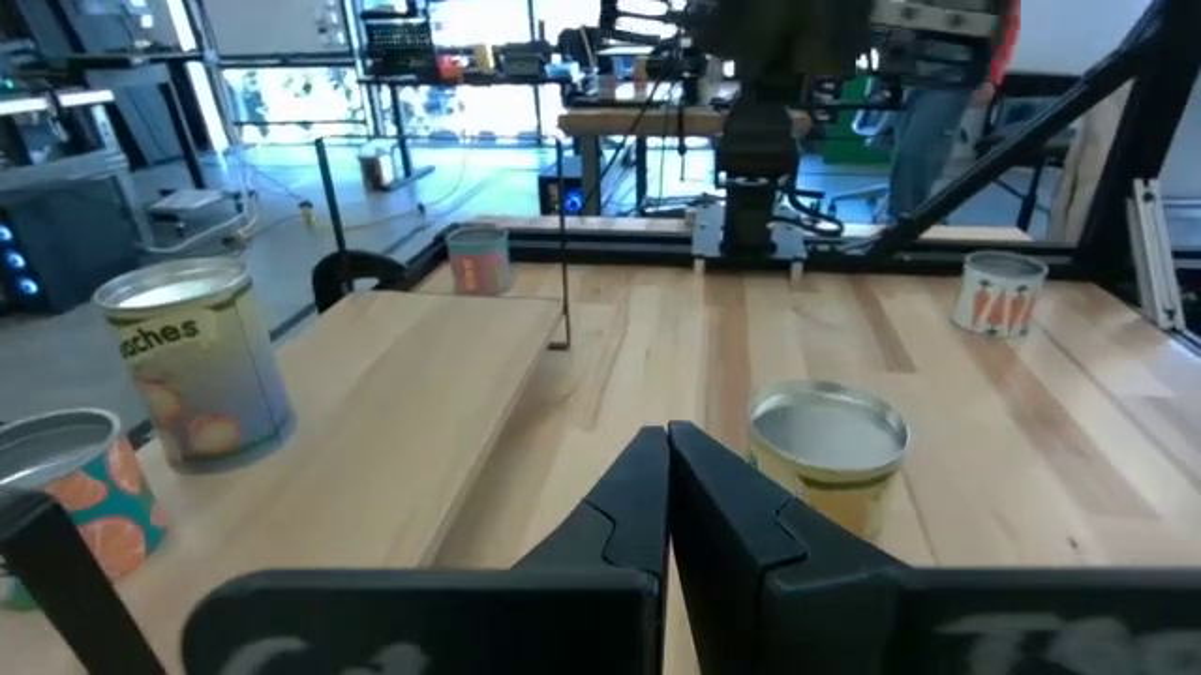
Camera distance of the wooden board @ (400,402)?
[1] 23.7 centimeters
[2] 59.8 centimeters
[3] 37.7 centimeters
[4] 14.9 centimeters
[3]
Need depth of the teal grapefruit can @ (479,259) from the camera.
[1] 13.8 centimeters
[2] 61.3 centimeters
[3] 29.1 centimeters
[2]
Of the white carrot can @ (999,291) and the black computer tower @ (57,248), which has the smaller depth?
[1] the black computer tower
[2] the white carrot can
[2]
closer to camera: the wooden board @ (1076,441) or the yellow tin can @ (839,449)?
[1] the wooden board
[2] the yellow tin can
[2]
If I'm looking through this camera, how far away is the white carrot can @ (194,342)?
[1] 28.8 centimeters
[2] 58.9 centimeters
[1]
